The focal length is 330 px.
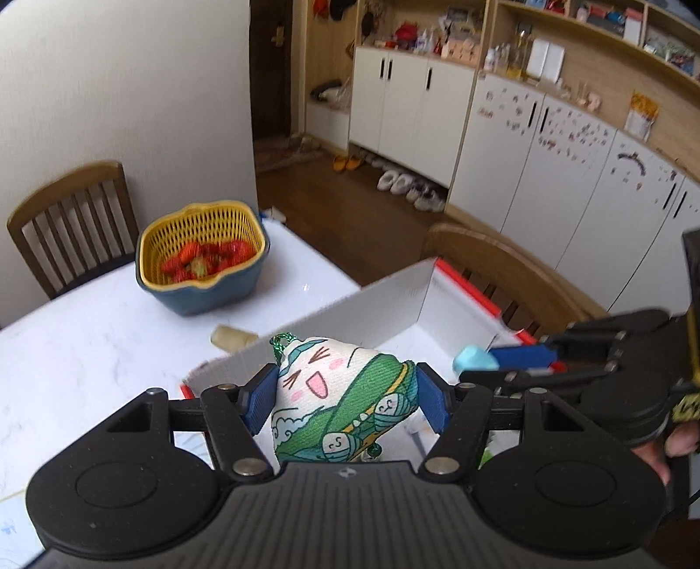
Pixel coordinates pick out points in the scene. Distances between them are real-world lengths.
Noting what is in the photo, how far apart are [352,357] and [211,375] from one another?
0.149m

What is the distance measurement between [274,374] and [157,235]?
0.394 meters

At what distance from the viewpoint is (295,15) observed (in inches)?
81.58

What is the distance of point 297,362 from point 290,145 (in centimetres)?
294.4

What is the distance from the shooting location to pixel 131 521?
0.036 m

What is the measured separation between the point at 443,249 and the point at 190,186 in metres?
0.986

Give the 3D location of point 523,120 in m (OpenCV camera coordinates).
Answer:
(0.916, -0.890, 1.350)

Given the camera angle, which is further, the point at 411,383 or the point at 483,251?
the point at 483,251

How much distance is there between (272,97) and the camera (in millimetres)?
2560

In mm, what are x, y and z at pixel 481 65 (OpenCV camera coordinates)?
(744, -1250, 1380)

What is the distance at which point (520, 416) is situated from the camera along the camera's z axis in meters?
0.083

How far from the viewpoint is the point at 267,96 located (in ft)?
8.255

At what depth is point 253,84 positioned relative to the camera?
2.361 m

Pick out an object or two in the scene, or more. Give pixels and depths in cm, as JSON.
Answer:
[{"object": "cloth pouch", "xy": [341, 402], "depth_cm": 13.1}, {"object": "white table", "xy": [88, 341], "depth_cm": 35.0}]

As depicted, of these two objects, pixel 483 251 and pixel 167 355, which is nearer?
pixel 167 355

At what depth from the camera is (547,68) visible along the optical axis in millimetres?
1268

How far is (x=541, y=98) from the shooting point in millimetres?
1210

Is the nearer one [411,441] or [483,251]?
[411,441]
